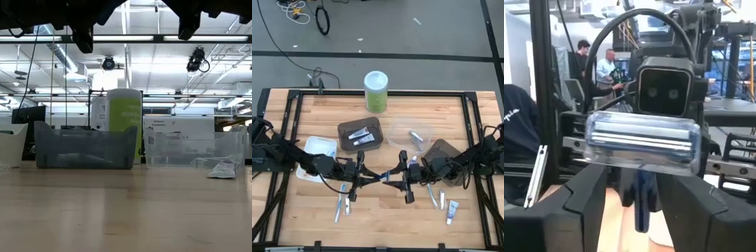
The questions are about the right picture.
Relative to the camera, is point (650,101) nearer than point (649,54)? yep
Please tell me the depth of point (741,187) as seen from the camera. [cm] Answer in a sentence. Point (741,187) appears at a camera distance of 20.2 cm.
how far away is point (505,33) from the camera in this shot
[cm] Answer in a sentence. The camera is separated from point (505,33) by 407.8 cm.
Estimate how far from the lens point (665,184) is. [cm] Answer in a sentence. From the look of it, point (665,184) is 9.6 cm from the camera.
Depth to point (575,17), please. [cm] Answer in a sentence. The range from the camera to point (575,17) is 416.0 cm.
